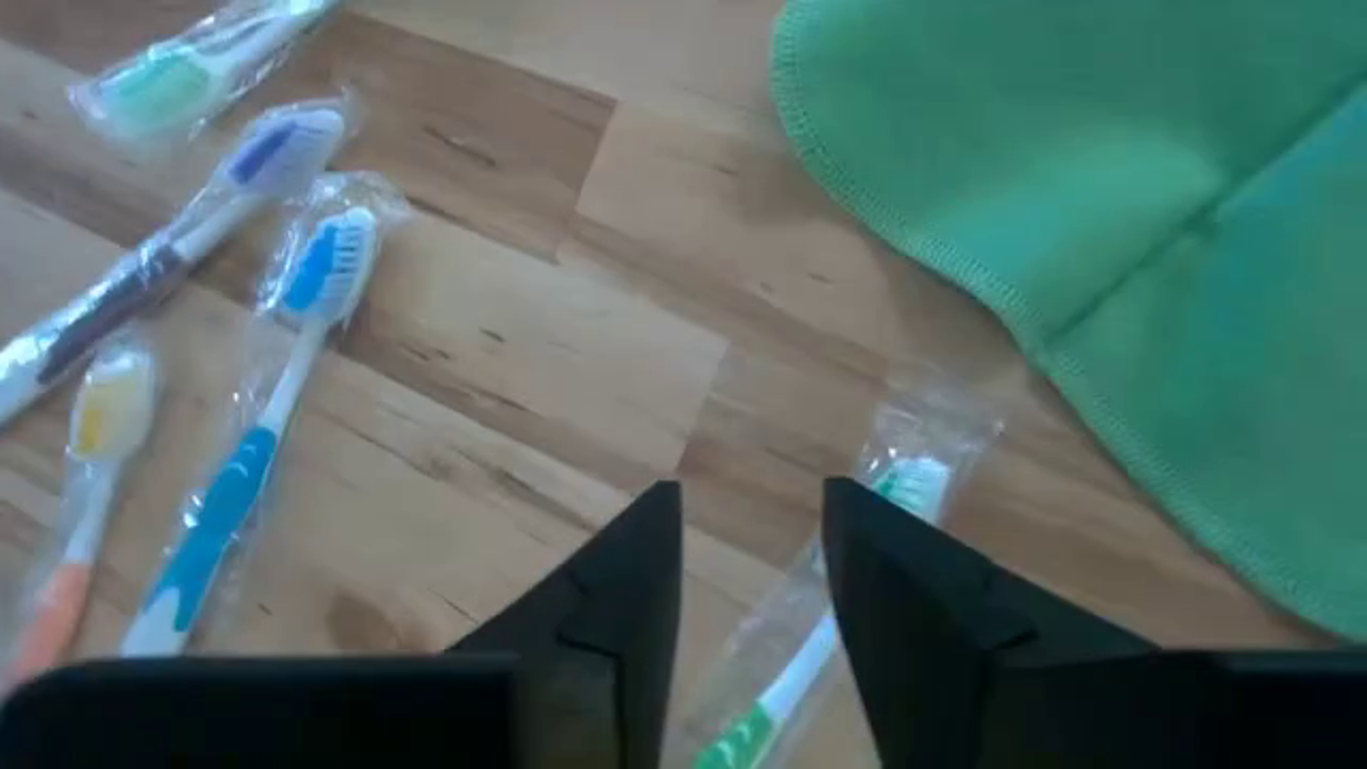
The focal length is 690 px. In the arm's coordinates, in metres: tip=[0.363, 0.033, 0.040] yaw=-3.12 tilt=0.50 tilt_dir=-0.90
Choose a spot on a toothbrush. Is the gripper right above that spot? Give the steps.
Toothbrush: pixel (330, 278)
Where the gripper would land: (809, 474)
Offset right in the picture ≈ -0.115 m
Offset up in the picture ≈ 0.046 m
Picture right, in the arm's axes = (cos(yaw), sin(yaw)) = (cos(-3.12), sin(-3.12)) = (-1.000, -0.022)
Picture up, in the arm's axes = (-sin(yaw), cos(yaw)) = (0.022, -1.000)
Move = offset right × picture right + offset up × picture up = -0.115 × (-1.000, -0.022) + 0.046 × (0.022, -1.000) = (0.116, -0.043) m
New position = tip + move = (0.363, 0.033) + (0.116, -0.043) = (0.479, -0.010) m
Length of the move = √(0.116² + (-0.043)²) = 0.124 m
Lined up (within 0.02 m)? 0.124 ≥ 0.02, so no
